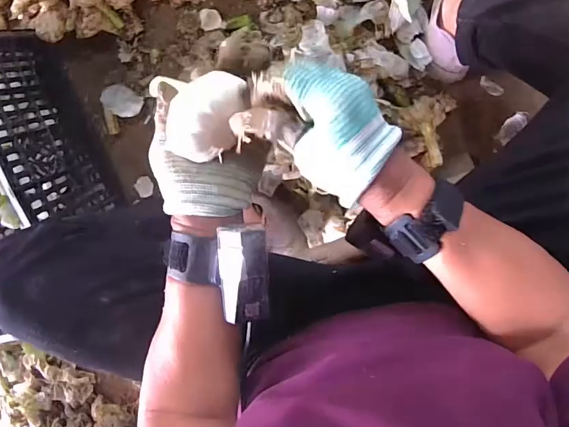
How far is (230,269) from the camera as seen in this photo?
0.284 m

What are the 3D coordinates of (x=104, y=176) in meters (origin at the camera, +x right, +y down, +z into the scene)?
(-0.301, -0.057, 0.658)

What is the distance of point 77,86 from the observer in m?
0.643

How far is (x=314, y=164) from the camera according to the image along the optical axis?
26.8cm

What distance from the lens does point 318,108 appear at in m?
0.253

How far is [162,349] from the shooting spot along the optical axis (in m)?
0.313

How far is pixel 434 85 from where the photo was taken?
22.39 inches

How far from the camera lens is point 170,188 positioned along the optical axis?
12.42 inches

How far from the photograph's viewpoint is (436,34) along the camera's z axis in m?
0.477

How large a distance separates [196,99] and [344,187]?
11.5 cm

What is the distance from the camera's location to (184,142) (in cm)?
28.2

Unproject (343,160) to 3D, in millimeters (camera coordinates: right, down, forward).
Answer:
(37, -32, 258)

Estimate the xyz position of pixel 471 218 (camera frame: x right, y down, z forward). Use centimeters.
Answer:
(12.7, 0.7, 26.6)

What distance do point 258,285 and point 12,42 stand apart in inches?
21.38
